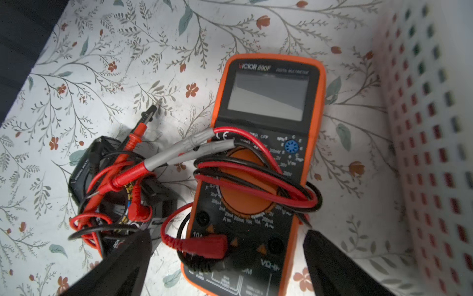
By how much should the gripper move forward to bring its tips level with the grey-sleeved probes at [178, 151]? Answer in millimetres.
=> ~52 mm
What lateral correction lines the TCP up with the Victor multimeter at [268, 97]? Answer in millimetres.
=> Right: 29 mm
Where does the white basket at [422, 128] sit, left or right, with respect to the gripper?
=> Right
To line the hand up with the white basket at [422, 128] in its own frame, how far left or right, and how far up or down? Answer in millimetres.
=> Right: 117 mm, then up: 52 mm
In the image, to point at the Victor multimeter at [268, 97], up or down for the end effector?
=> Up
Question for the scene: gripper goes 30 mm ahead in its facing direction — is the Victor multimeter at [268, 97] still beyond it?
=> Yes
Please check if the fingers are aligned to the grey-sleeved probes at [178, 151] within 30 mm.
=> No
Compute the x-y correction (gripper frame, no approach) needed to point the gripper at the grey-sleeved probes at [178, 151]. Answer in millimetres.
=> Left: 41 mm, then up: 26 mm
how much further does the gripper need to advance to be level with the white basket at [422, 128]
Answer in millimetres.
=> ~33 mm
